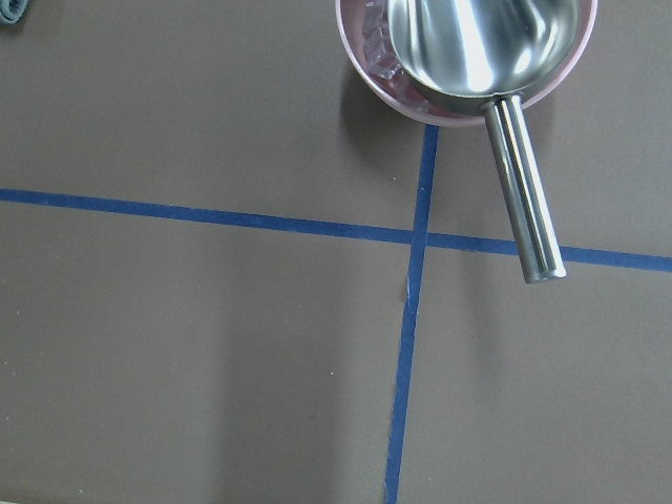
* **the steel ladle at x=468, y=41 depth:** 26.6 cm
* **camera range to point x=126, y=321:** 36.9 cm
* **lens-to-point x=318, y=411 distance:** 35.3 cm
